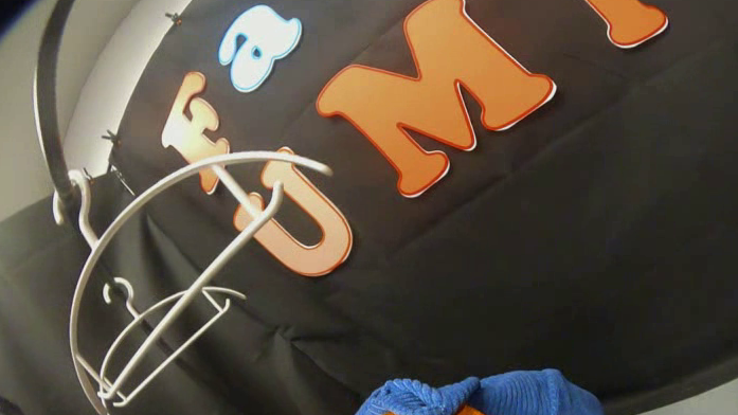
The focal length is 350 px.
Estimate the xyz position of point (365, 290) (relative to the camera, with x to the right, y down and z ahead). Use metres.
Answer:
(-0.011, 0.233, 0.818)

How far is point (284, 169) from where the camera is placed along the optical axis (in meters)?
0.792

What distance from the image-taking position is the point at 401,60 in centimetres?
60.4

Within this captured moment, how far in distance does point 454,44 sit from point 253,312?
1.023m

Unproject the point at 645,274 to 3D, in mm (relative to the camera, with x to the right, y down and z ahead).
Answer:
(566, 138, 514)

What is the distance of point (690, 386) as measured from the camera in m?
0.481

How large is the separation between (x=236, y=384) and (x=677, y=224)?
4.065ft

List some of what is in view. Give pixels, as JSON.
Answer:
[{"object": "white hangers", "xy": [155, 289]}]

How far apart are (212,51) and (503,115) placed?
783 millimetres

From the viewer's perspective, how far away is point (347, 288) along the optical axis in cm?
83.7

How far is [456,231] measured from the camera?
67.0 centimetres

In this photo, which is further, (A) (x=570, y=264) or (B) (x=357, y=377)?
(B) (x=357, y=377)

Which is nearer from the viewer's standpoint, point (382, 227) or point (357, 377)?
point (382, 227)

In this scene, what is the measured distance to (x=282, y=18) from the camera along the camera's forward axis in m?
0.673

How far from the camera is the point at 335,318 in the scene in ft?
2.967

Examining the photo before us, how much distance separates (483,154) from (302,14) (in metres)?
0.546

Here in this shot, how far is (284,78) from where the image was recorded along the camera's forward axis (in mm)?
718

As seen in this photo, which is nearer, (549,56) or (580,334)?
(549,56)
